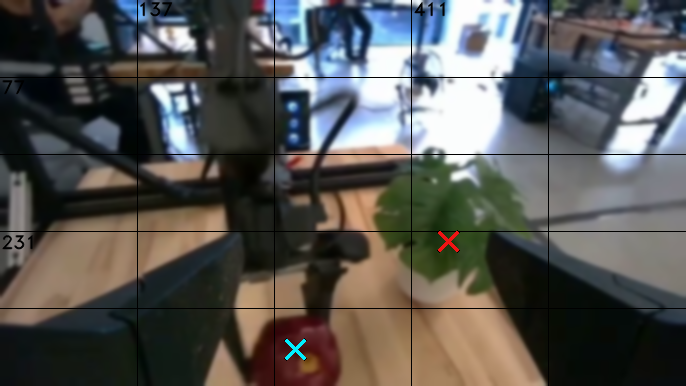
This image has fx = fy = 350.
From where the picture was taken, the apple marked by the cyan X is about 24.7 centimetres away.
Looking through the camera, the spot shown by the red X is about 36.6 centimetres away.
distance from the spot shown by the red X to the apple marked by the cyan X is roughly 19.6 centimetres
